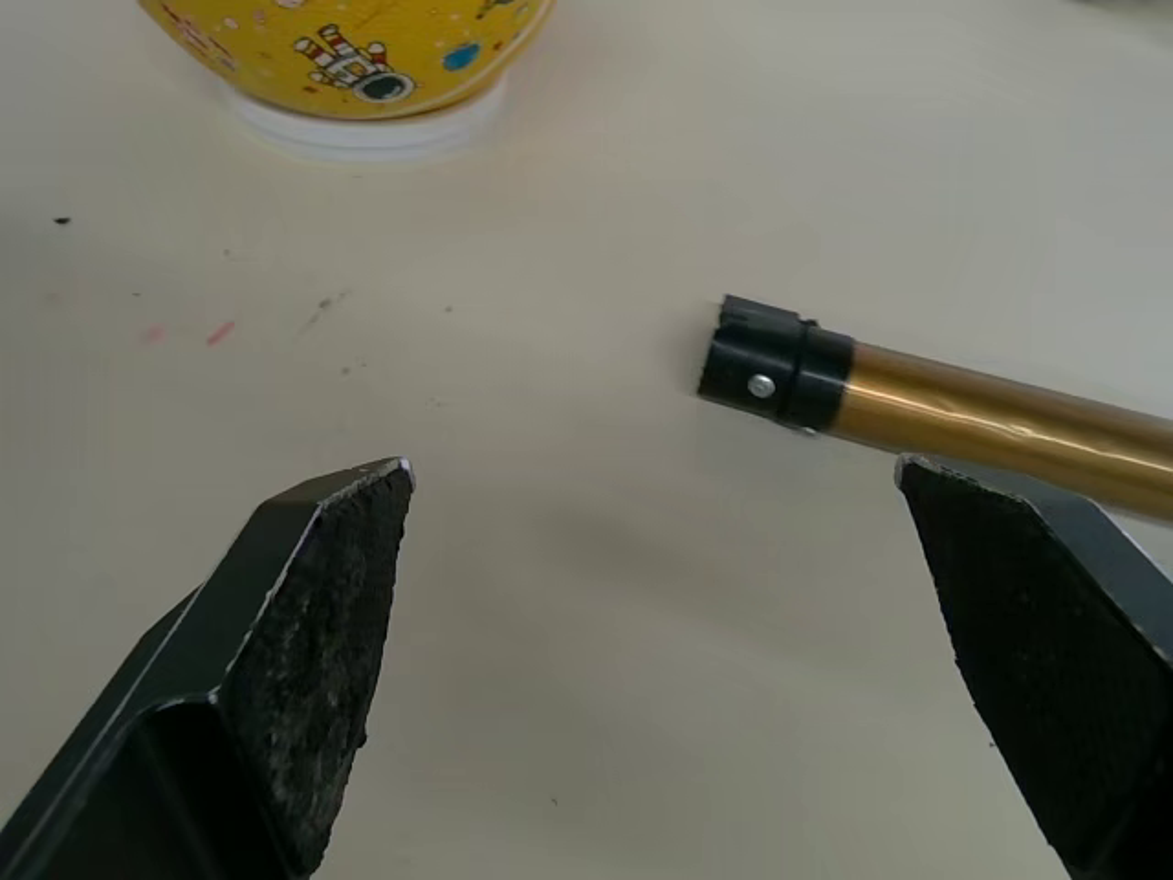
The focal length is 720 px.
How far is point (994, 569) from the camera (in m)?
0.079
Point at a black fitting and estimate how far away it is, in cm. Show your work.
Position in the image: (779, 367)
Edge pixels: (712, 344), (845, 386)
Apparent size = sqrt((845 - 712)**2 + (386 - 344)**2) = 139 px
Real size ~ 3.8 cm
Depth = focal length * real size / apparent size = 720 * 3.8 / 139 = 19.7 cm
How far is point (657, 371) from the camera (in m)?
0.229
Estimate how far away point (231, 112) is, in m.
0.293
